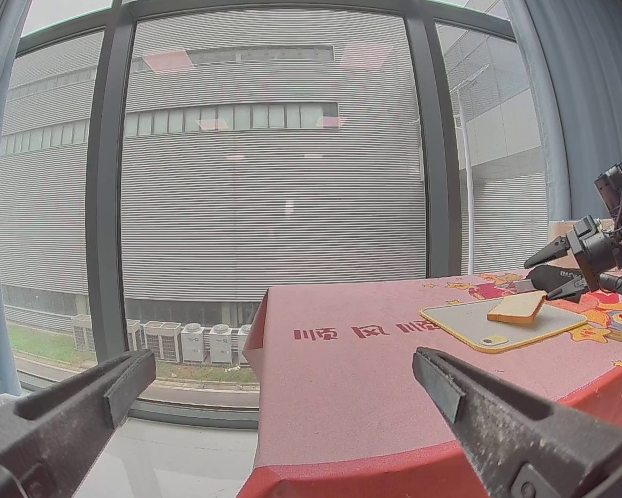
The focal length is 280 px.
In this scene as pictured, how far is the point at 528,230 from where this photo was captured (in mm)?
1244

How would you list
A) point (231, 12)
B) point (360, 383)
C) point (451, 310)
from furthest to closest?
point (231, 12) > point (451, 310) > point (360, 383)

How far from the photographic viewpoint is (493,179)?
1.20 m

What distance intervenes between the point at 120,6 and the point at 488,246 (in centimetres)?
209.4

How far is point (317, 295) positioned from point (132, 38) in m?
1.47

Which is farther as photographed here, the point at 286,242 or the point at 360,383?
the point at 286,242

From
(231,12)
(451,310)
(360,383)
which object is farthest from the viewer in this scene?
(231,12)

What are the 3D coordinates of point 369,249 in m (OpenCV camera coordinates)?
(0.252, 0.005, 1.201)

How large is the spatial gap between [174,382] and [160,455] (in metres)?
0.35

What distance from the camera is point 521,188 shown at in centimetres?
122.3

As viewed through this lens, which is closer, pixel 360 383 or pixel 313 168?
pixel 360 383

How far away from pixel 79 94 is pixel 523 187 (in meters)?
2.24

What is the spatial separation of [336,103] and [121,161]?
1006 millimetres

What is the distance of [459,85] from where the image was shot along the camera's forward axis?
1.15 metres

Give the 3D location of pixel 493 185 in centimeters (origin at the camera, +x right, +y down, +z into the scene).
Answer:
(88.6, -28.3, 120.5)

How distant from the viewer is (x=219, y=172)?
1.09 meters

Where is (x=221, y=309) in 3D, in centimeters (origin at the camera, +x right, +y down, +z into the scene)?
(-37.7, 26.7, 114.7)

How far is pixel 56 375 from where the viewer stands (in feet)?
3.35

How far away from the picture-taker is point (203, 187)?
108.7 centimetres

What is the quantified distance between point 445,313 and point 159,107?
1302mm

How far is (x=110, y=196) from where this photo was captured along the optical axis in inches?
38.21

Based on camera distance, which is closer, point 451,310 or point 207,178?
point 451,310

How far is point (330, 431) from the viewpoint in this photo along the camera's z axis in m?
0.21
